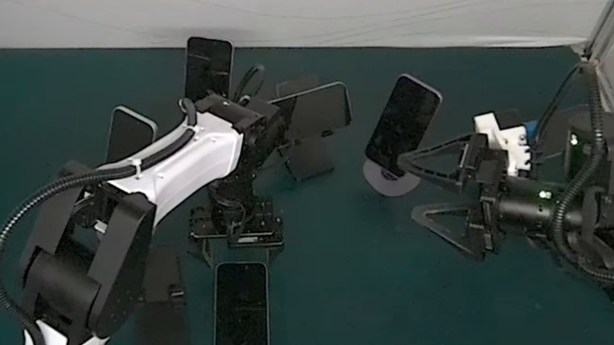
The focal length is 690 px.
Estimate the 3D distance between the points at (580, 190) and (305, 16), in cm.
66.2
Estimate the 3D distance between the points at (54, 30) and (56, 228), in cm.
72.8
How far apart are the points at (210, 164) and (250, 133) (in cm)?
7.5
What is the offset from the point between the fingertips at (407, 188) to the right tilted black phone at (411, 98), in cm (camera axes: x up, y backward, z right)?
10.2, -23.1, 5.9
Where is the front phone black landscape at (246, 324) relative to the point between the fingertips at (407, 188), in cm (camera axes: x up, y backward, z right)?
-19.5, -15.4, -17.4
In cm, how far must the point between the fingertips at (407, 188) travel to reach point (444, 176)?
8.7
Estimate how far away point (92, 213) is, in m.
0.61
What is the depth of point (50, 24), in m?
1.21
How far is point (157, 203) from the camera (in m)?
0.59
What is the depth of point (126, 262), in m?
0.56
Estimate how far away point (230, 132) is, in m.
0.72
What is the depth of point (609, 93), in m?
1.26
